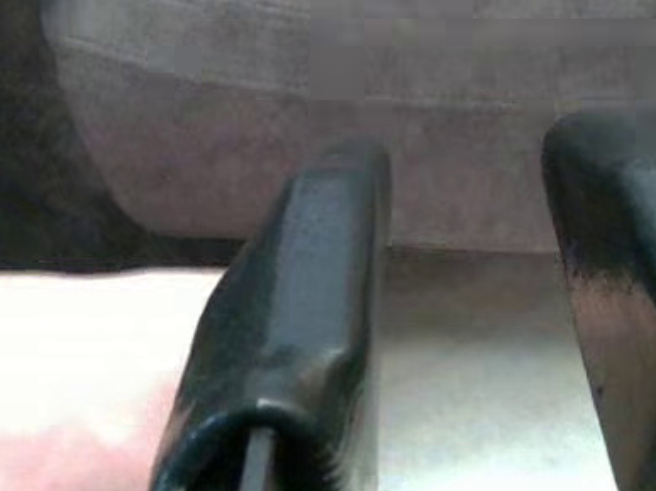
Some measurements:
### distance from camera to point 563,85? Use centimeters. Answer in a sentence.
It's 31.3 centimetres away.

### Tell me how far into the scene point 604,99 sits, measured from the camera. Use centimeters. Answer in a sentence.
I'd say 31.6 centimetres.

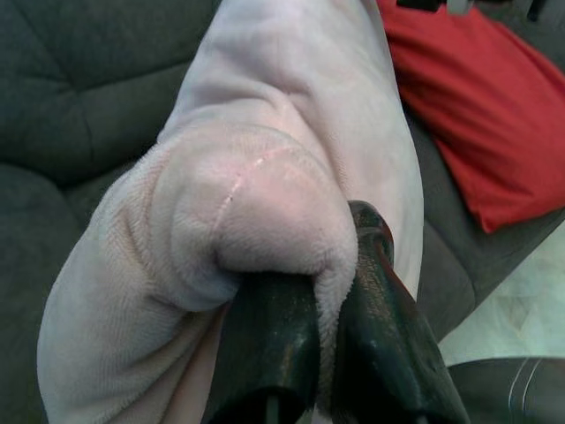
### distance from camera to point 330,94? Use centimeters. Answer in a sentence.
It's 12.9 centimetres away.

### Tell me how far into the scene point 418,52 sits, measured from the camera. Use centimeters. Answer in a sentence.
I'd say 67.2 centimetres.

